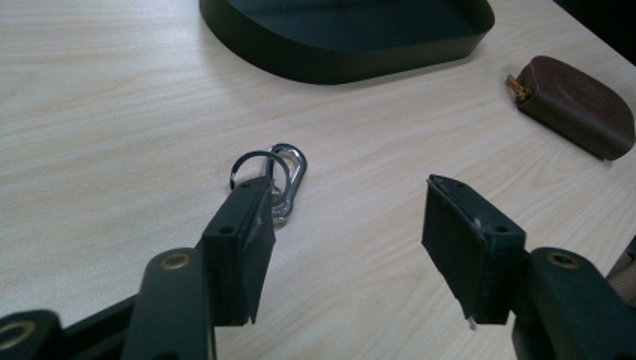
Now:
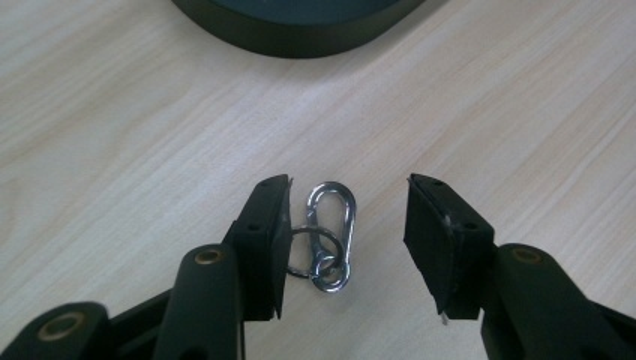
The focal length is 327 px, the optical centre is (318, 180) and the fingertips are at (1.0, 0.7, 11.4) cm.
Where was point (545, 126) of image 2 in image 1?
[456, 167]
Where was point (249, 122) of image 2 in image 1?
[236, 99]
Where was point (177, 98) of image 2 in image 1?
[188, 70]
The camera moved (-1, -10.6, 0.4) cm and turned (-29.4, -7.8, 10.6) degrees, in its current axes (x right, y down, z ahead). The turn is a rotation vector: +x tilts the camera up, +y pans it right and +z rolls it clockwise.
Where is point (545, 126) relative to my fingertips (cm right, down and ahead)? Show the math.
Match in image 1: (456, 167)
Lens distortion: small
With the camera's turn undone = (456, 167) rotated by (29.4, 7.8, -10.6) degrees = (524, -72)
Disparity in y = -72 - 126 = -198 px
Pixels from centre = -72 - 180 = -252 px
Depth = (focal length * move down - pixels from centre * move ahead) / disparity = (327 * (-10.6) - (-252) * 0.4) / (-198) = (-3466.2 - (-100.8)) / (-198) = -3365.4 / (-198) = 17.0 cm
Right of the camera = (x - centre x) * depth / focal length = (545 - 318) * 17.0 / 327 = 11.8 cm
Down from the camera = (y - centre y) * depth / focal length = (126 - 180) * 17.0 / 327 = -2.8 cm
From the fingertips = (right, down, depth) - fingertips = (11.8, -2.8, 17.0) - (1.0, 0.7, 11.4) = (10.8, -3.5, 5.6) cm
Between the fingers? no
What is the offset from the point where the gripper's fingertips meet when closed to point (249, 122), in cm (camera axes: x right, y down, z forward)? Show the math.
Match in image 1: (236, 99)
Lens distortion: small
With the camera's turn undone = (236, 99) rotated by (29.4, 7.8, -10.6) degrees = (230, -100)
Disparity in y = -100 - 122 = -222 px
Pixels from centre = -100 - 180 = -280 px
Depth = (focal length * move down - pixels from centre * move ahead) / disparity = (327 * (-10.6) - (-280) * 0.4) / (-222) = (-3466.2 - (-112)) / (-222) = -3354.2 / (-222) = 15.1 cm
Right of the camera = (x - centre x) * depth / focal length = (249 - 318) * 15.1 / 327 = -3.2 cm
Down from the camera = (y - centre y) * depth / focal length = (122 - 180) * 15.1 / 327 = -2.7 cm
From the fingertips = (right, down, depth) - fingertips = (-3.2, -2.7, 15.1) - (1.0, 0.7, 11.4) = (-4.2, -3.4, 3.7) cm
Between the fingers? no
